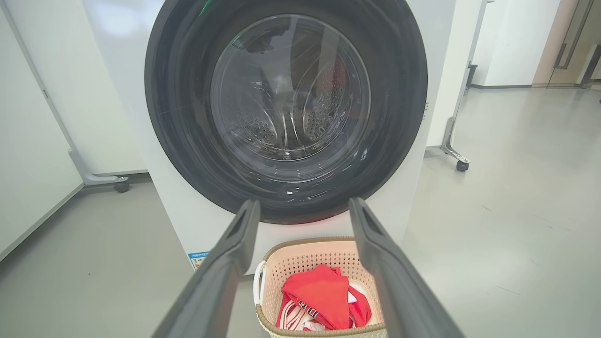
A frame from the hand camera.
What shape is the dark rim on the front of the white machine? Round, like a ring
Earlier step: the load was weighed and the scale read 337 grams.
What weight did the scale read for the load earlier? The scale read 337 grams.
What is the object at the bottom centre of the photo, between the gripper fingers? A basket holding cloth items
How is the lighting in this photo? Bright and slightly hazy
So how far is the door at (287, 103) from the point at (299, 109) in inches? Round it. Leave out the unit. 1
